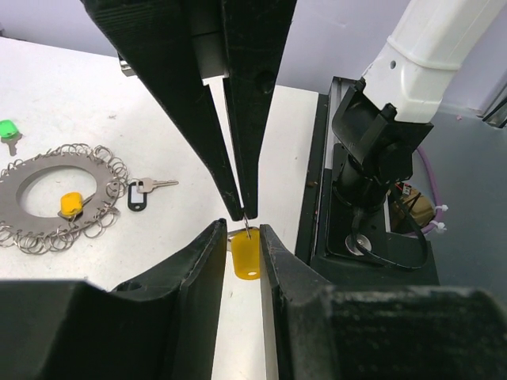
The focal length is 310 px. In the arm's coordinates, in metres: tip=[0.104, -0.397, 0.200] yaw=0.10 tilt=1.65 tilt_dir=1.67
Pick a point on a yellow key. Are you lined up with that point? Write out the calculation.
Yellow key: at (245, 254)
Spot straight below the gripper: (239, 259)
Error right in the picture ≈ 0.002 m
Error up in the picture ≈ 0.003 m
Picture right, in the arm's axes = (cos(yaw), sin(yaw)) = (cos(0.10), sin(0.10)) = (0.995, 0.100)
Picture up, in the arm's axes = (-sin(yaw), cos(yaw)) = (-0.100, 0.995)
Move = error right × picture right + error up × picture up = 0.002 × (0.995, 0.100) + 0.003 × (-0.100, 0.995) = (0.002, 0.003) m
Target = tip + move = (0.104, -0.397) + (0.002, 0.003) = (0.106, -0.394) m
Distance to move = √(0.002² + 0.003²) = 0.004 m
Lined up (within 0.02 m)? 0.004 < 0.02, so yes
